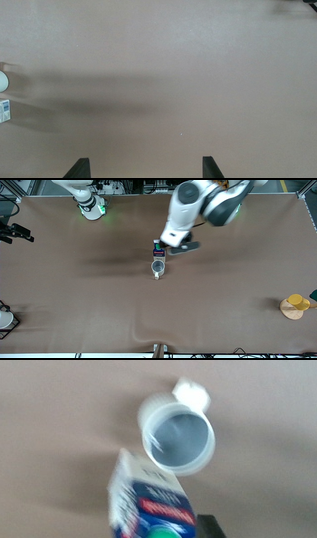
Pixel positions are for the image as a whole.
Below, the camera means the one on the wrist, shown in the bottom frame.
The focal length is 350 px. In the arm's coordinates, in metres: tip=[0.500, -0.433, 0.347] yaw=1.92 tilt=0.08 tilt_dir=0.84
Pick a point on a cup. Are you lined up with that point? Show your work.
Cup: at (176, 437)
Going straight down, the gripper lands at: (98, 405)
Error right in the picture: about 0.114 m
Error up in the picture: about -0.049 m
Picture right, in the arm's axes = (cos(yaw), sin(yaw)) = (cos(1.92), sin(1.92)) = (-0.342, 0.940)
Picture up, in the arm's axes = (-sin(yaw), cos(yaw)) = (-0.940, -0.342)
Move = error right * picture right + error up * picture up = 0.114 * (-0.342, 0.940) + (-0.049) * (-0.940, -0.342) = (0.007, 0.124) m
New position = tip + move = (0.500, -0.433) + (0.007, 0.124) = (0.507, -0.309) m
Distance to move = sqrt(0.007^2 + 0.124^2) = 0.124 m
Lined up (within 0.02 m)? 0.124 >= 0.02, so no
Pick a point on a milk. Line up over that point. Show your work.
Milk: at (153, 537)
Going straight down, the gripper lands at: (98, 405)
Error right in the picture: about 0.050 m
Error up in the picture: about -0.086 m
Picture right, in the arm's axes = (cos(yaw), sin(yaw)) = (cos(1.92), sin(1.92)) = (-0.342, 0.940)
Picture up, in the arm's axes = (-sin(yaw), cos(yaw)) = (-0.940, -0.342)
Move = error right * picture right + error up * picture up = 0.050 * (-0.342, 0.940) + (-0.086) * (-0.940, -0.342) = (0.064, 0.076) m
New position = tip + move = (0.500, -0.433) + (0.064, 0.076) = (0.564, -0.357) m
Distance to move = sqrt(0.064^2 + 0.076^2) = 0.099 m
Lined up to begin with (within 0.02 m)? 0.099 >= 0.02, so no
